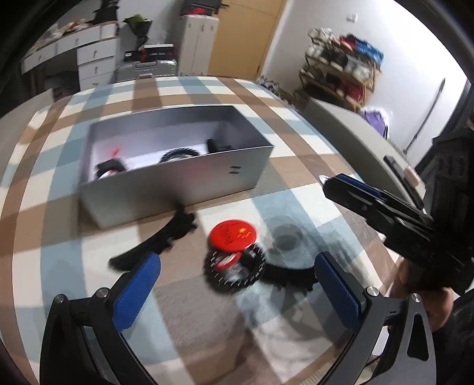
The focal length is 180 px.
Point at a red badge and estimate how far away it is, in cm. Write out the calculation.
Pixel: (233, 235)
Opposite edges: (210, 241), (255, 230)
Span in the image = √((255 - 210)² + (241 - 230)²) = 46 px
Real span ≈ 4.2 cm
Depth = focal length × real span / span in the image = 180 × 4.2 / 46 = 16.4 cm
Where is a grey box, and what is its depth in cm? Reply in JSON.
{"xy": [150, 187], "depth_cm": 13.7}
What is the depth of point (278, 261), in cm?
17.0
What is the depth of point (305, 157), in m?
0.300
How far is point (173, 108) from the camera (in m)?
0.186
